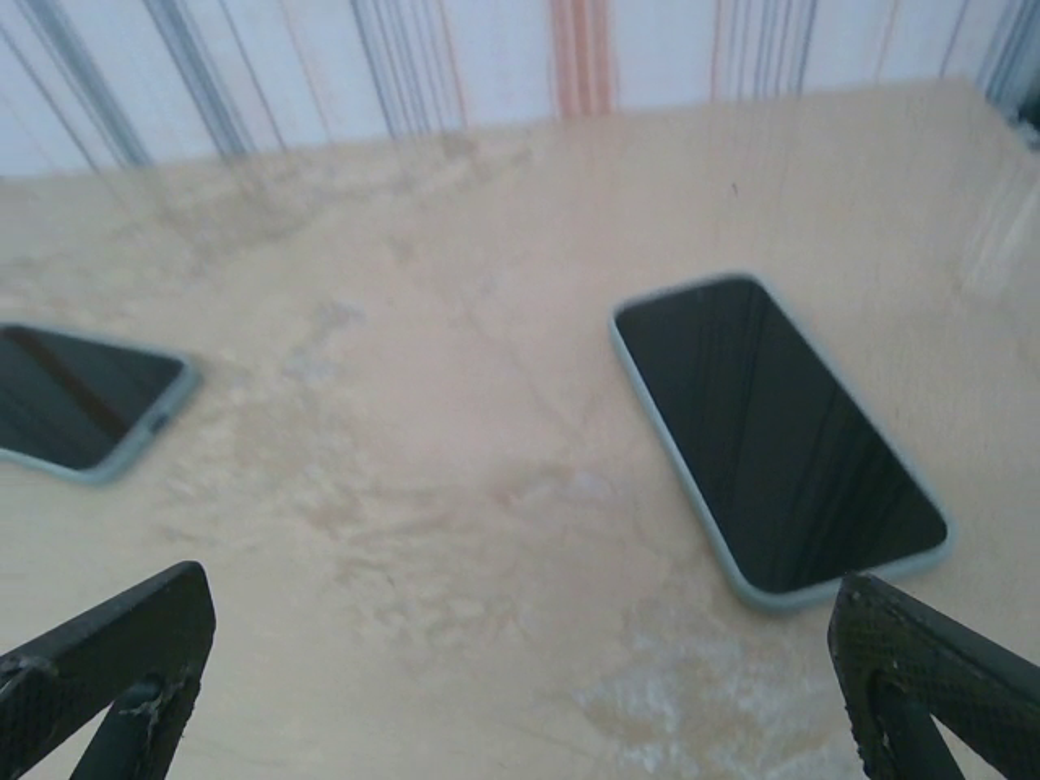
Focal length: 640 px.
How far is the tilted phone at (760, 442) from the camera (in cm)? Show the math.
Actual span ≈ 7.4 cm
Edge pixels: (681, 481), (851, 398)
Span in pixels = √((851 - 681)² + (481 - 398)²) = 189 px
Distance = focal length × actual span / span in pixels = 640 × 7.4 / 189 = 25.1 cm
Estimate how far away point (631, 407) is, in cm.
27.0
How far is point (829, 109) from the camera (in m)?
0.40
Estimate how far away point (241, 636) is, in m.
0.23
